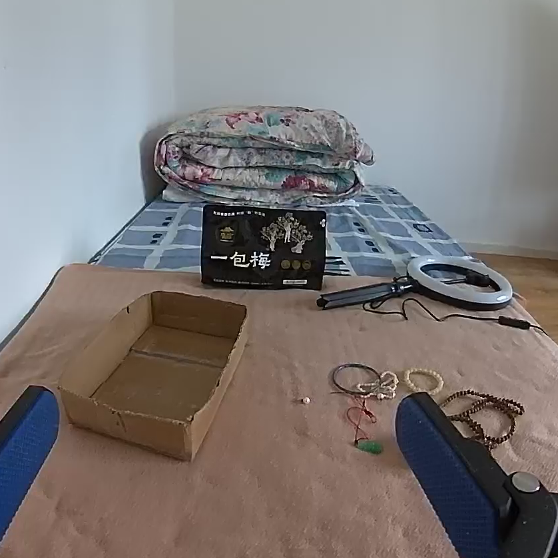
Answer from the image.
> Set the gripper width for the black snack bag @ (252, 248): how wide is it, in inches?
6.0 in
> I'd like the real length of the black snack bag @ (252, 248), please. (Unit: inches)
9.2 in
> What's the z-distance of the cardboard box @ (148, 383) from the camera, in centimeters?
52.3 cm
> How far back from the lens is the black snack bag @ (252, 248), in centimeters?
76.7 cm
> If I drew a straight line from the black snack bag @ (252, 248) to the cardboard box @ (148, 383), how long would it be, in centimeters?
34.7 cm
